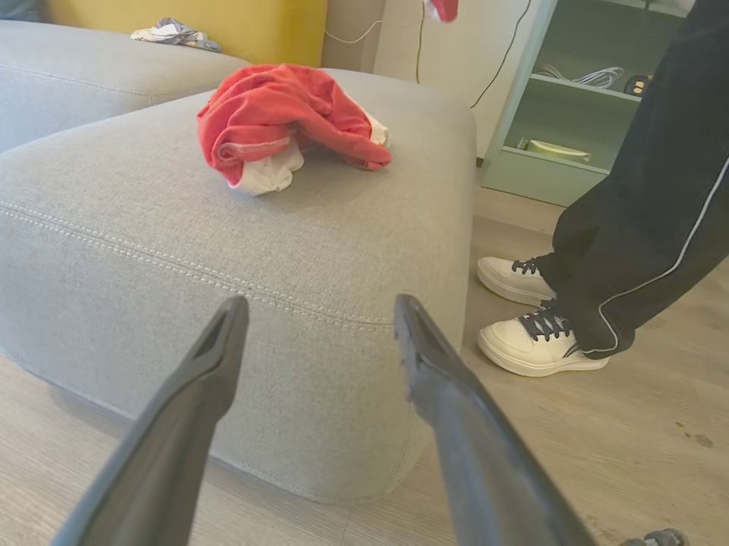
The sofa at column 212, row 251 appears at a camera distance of 29.5cm.
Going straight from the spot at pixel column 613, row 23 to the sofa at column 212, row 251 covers 151.1cm.
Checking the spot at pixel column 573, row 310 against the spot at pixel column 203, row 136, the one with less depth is the spot at pixel column 203, row 136.
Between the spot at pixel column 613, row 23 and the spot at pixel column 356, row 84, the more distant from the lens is the spot at pixel column 613, row 23.
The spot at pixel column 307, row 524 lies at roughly 45.9cm from the camera.
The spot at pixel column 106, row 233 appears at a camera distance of 29.8cm.
